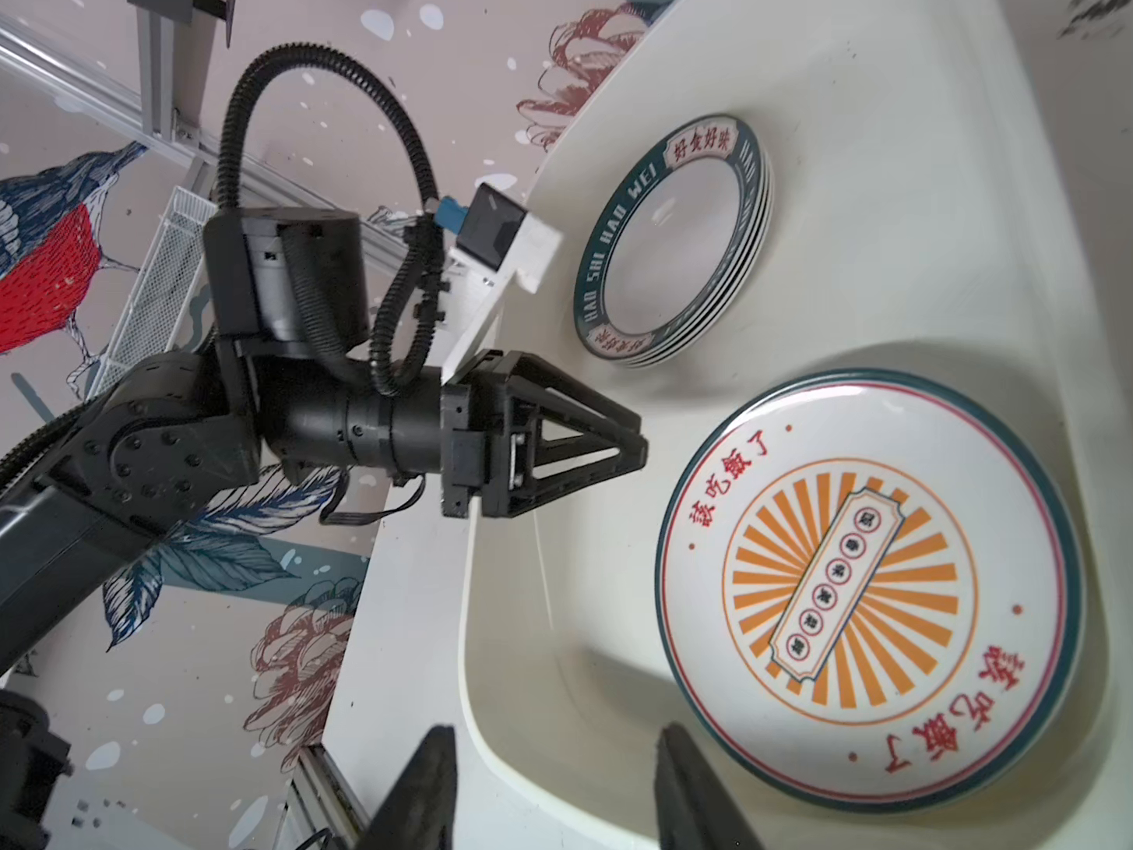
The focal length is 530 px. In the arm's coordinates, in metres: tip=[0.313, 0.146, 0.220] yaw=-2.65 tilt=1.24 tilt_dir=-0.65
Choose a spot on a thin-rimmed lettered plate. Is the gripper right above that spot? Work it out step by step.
Thin-rimmed lettered plate: at (871, 562)
Going straight down, the gripper lands at: (930, 776)
Offset right in the image ≈ 0.001 m
Offset up in the image ≈ 0.079 m
Image right, in the arm's axes = (cos(yaw), sin(yaw)) = (cos(-2.65), sin(-2.65)) = (-0.882, -0.472)
Image up, in the arm's axes = (-sin(yaw), cos(yaw)) = (0.472, -0.882)
Move = offset right · image right + offset up · image up = 0.001 · (-0.882, -0.472) + 0.079 · (0.472, -0.882) = (0.036, -0.070) m
New position = tip + move = (0.313, 0.146) + (0.036, -0.070) = (0.349, 0.076) m
Distance to move = √(0.036² + (-0.070)²) = 0.079 m
Lined up (within 0.02 m)? 0.079 ≥ 0.02, so no
